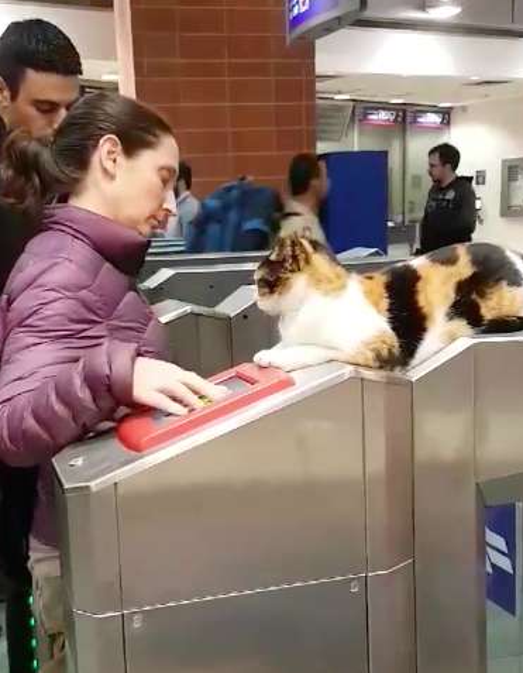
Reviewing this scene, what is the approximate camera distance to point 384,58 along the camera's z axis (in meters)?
6.43

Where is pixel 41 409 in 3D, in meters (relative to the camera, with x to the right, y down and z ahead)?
(-0.23, 0.08, 0.90)

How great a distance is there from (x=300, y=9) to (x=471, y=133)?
21.8 ft

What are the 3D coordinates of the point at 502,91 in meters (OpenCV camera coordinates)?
(2.43, -2.48, 8.80)

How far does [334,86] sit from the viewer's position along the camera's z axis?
7981mm

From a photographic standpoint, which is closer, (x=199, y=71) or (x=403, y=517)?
(x=403, y=517)

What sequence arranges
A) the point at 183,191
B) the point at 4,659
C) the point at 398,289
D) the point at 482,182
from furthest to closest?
1. the point at 482,182
2. the point at 183,191
3. the point at 4,659
4. the point at 398,289

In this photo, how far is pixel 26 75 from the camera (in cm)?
147

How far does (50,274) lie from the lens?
99 cm

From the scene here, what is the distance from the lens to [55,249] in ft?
3.33

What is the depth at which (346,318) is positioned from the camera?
43.7 inches

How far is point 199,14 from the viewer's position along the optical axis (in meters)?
4.49

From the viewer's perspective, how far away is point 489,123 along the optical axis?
999 centimetres

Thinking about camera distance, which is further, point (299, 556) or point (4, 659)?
point (4, 659)

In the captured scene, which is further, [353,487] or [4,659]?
[4,659]

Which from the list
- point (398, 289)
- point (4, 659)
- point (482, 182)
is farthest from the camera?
point (482, 182)

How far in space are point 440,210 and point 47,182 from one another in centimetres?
441

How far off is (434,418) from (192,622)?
33 centimetres

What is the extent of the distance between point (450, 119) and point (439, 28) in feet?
12.5

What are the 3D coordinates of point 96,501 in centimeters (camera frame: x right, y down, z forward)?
(-16, 16, 82)

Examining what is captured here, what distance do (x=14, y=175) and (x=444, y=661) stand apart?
2.79 feet

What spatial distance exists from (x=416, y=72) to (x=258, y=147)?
8.39 ft

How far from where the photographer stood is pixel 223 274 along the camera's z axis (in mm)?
2415
